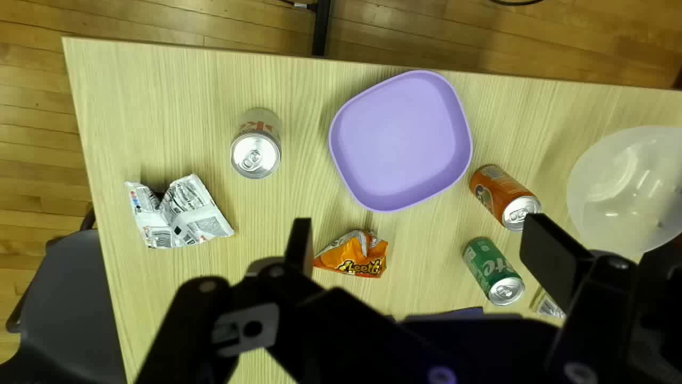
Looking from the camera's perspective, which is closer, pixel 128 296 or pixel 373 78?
pixel 373 78

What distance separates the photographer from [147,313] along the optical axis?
62.5 centimetres

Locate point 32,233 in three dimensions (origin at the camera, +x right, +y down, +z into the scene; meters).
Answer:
(-1.084, 0.144, 1.364)

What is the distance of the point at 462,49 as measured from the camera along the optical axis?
4.213 feet

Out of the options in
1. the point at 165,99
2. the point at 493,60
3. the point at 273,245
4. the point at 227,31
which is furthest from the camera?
the point at 493,60

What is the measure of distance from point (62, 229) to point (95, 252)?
0.643 metres

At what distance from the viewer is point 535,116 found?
557 mm

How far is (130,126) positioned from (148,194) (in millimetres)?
89

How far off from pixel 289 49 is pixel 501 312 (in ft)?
3.007

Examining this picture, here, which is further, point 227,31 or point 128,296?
point 227,31

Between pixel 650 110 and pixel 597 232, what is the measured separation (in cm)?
20.1

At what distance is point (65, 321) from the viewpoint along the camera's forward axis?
935 millimetres

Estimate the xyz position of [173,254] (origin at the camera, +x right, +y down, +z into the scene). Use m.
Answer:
(-0.254, 0.092, 0.583)

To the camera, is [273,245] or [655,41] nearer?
[273,245]

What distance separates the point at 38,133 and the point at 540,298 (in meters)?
1.454

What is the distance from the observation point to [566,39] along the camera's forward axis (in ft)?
4.292

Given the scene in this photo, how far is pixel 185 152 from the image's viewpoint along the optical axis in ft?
1.704

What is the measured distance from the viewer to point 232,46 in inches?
45.73

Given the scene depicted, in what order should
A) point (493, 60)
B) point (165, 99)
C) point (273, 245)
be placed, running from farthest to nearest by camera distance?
point (493, 60) → point (273, 245) → point (165, 99)

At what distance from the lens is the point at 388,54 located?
1265 millimetres

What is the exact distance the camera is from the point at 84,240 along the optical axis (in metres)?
0.878

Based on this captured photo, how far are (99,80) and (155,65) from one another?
0.228 ft

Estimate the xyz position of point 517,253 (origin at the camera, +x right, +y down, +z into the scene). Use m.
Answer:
(0.292, 0.103, 0.657)
